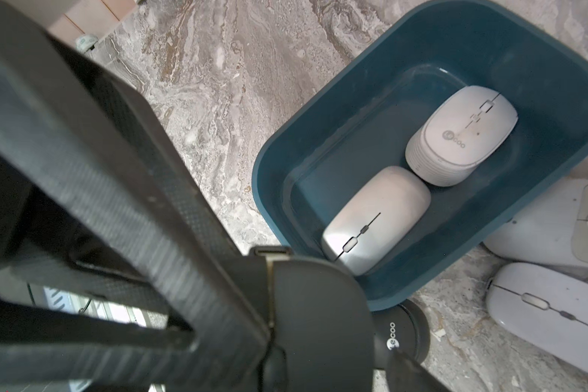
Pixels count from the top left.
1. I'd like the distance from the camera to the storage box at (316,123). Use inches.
It's about 9.8 inches away.
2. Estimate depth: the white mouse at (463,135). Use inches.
Its depth is about 8.6 inches.
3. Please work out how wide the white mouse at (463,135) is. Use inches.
2.2 inches
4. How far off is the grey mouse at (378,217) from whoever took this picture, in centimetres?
Maybe 23.4 centimetres.
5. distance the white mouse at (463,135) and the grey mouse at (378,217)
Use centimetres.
Straight line: 9.6 centimetres.
